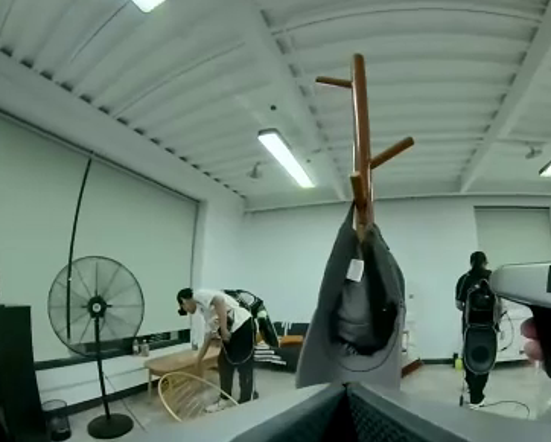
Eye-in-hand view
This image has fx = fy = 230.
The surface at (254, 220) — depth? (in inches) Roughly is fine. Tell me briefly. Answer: The camera is separated from the surface at (254, 220) by 209 inches.
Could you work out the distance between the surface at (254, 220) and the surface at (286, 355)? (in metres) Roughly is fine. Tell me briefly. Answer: The surface at (254, 220) and the surface at (286, 355) are 2.96 metres apart.
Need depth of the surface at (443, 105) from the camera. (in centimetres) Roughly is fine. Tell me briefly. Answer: The surface at (443, 105) has a depth from the camera of 211 centimetres.
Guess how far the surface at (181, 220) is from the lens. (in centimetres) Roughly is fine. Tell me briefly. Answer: The estimated depth of the surface at (181, 220) from the camera is 430 centimetres.
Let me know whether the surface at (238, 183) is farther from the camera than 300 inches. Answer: No.
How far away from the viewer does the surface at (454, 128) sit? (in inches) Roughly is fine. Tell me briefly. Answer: The surface at (454, 128) lies at roughly 93 inches from the camera.
